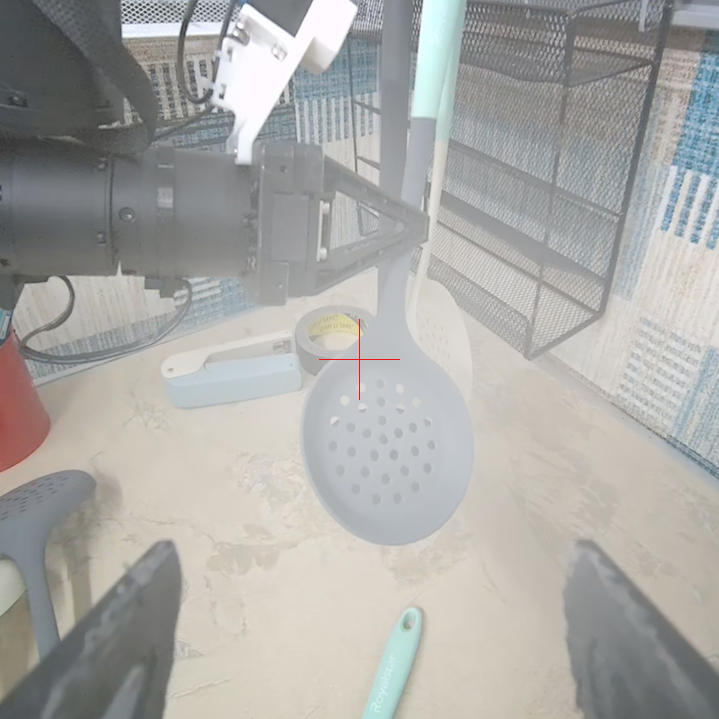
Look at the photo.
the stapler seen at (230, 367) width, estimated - 0.065 m.
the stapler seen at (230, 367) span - 0.143 m.
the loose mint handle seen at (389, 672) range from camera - 0.349 m.
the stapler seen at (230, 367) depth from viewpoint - 0.569 m.
